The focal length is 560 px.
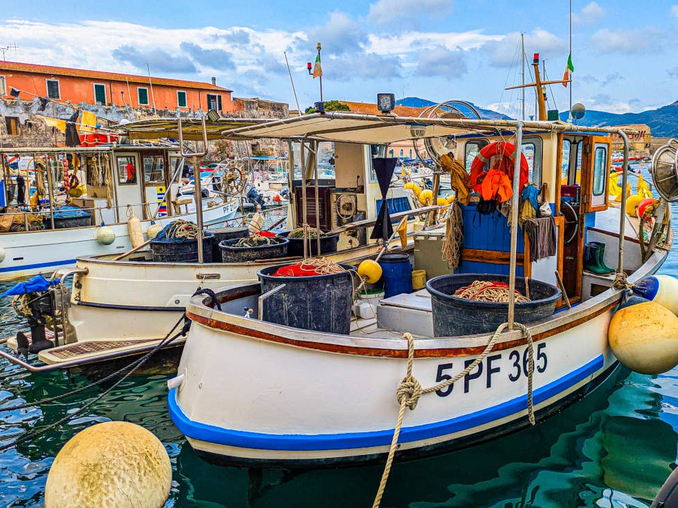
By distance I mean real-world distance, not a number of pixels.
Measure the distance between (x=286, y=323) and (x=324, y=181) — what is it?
7726 mm

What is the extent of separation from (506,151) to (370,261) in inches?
103

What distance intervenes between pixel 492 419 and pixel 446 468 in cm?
72

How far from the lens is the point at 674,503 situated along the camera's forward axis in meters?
3.31

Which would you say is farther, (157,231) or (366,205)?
(157,231)

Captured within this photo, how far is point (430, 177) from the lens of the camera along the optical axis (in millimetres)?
42691

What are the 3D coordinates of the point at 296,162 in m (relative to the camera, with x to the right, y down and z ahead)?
(-1.38, -3.00, 18.20)

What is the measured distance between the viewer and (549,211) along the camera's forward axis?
6406 mm

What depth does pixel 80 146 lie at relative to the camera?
1597 centimetres

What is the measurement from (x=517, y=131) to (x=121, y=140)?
14299 millimetres

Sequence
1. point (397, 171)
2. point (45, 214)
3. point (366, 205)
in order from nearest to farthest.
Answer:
1. point (366, 205)
2. point (45, 214)
3. point (397, 171)

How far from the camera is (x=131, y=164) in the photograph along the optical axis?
17287 millimetres

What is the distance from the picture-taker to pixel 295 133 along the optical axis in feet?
21.3

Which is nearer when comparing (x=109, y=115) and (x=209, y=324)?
(x=209, y=324)

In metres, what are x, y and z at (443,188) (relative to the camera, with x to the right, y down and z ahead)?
(7.35, -4.59, 39.32)

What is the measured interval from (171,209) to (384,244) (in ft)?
39.0

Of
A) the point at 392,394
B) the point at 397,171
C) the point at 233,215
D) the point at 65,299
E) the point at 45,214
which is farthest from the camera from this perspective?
the point at 397,171

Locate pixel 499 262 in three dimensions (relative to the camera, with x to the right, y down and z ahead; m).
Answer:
(1.89, 0.10, 6.58)

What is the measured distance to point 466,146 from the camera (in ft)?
23.9

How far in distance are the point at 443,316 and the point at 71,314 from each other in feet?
19.2

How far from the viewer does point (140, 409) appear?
282 inches

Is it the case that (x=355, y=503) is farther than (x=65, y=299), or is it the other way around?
(x=65, y=299)

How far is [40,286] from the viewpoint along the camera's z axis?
7787mm
